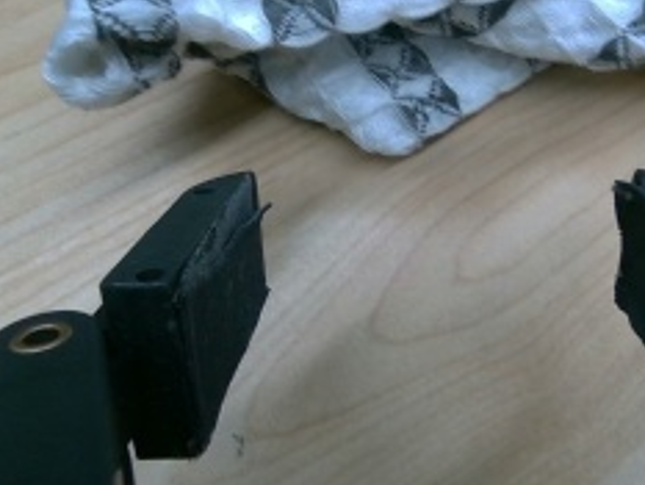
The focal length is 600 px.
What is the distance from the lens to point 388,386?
0.115m

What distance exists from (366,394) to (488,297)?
3.2 cm

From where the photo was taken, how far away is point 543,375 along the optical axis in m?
0.112

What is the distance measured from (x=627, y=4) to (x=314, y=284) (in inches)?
3.46

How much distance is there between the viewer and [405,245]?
0.422 ft

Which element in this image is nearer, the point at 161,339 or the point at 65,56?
the point at 161,339

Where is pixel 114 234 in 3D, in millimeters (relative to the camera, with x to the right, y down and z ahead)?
(-45, -2, 138)

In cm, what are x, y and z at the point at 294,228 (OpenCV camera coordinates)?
(-0.6, -0.3, 13.4)

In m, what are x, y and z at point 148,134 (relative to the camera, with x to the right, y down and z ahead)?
(-0.041, -0.026, 0.150)

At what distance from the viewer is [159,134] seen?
14.9 cm

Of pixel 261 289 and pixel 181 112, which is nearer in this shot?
pixel 261 289

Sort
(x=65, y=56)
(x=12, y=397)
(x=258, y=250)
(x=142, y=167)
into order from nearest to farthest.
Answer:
1. (x=12, y=397)
2. (x=258, y=250)
3. (x=65, y=56)
4. (x=142, y=167)

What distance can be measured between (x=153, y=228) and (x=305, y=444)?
5.1 cm

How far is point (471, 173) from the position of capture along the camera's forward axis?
0.442 ft

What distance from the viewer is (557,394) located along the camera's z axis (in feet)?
0.362

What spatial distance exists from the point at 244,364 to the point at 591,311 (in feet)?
0.230

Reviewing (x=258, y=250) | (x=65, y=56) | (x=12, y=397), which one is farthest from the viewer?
(x=65, y=56)

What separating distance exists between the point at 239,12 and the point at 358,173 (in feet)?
0.140

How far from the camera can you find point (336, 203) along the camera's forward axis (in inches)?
5.32

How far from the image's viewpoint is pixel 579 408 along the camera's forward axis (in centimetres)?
10.9

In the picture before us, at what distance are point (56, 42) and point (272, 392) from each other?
7.7cm

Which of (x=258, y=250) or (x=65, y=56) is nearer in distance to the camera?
(x=258, y=250)

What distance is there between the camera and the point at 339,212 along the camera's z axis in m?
0.134
